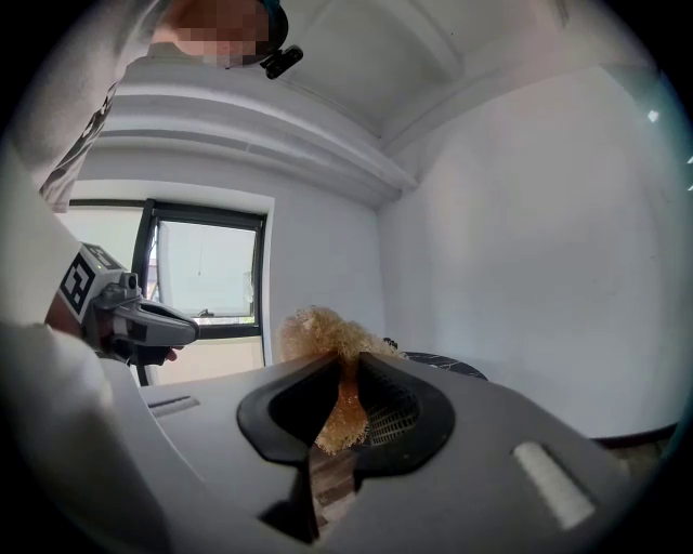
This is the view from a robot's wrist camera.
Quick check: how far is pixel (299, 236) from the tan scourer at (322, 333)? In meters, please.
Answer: 1.038 m.
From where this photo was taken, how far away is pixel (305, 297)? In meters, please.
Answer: 1.052 m.
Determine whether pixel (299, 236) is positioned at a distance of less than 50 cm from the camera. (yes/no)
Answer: No.
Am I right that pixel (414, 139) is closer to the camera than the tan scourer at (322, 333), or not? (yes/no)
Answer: No.
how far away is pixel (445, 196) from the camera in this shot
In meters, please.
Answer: 0.982 m.
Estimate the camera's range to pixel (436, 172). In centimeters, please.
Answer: 102.4 cm.
